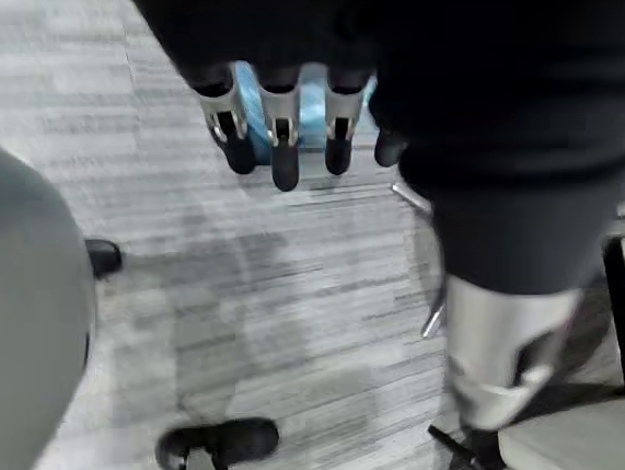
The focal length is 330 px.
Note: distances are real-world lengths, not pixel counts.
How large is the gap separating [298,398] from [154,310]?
0.278 meters

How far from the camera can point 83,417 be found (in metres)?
0.462

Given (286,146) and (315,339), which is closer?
(286,146)

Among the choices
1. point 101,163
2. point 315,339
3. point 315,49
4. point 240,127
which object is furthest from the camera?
point 315,339

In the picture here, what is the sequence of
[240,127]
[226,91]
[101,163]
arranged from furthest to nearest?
[101,163]
[240,127]
[226,91]

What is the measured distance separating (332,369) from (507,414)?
0.535 m

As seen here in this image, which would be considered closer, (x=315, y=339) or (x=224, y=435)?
(x=224, y=435)

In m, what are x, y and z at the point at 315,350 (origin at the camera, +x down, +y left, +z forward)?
(0.204, -0.006, 0.577)

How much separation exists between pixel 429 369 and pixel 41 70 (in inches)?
32.46

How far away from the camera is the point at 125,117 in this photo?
511mm

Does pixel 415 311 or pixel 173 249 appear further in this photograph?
pixel 415 311

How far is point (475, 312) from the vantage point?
70 mm

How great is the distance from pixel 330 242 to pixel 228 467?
393 mm

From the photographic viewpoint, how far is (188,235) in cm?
52.5

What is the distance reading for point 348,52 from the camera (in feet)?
0.222

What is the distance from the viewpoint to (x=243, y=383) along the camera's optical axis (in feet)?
1.744

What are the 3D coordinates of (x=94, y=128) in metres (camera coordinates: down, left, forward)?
(-0.157, 0.322, 0.496)

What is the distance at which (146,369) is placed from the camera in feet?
1.611

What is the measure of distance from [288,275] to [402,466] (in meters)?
0.427

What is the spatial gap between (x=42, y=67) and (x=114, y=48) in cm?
10.2

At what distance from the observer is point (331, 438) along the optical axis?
1.874ft

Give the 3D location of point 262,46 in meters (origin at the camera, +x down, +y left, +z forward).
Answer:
(-0.041, 0.011, 0.073)

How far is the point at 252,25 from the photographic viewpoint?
0.067 meters
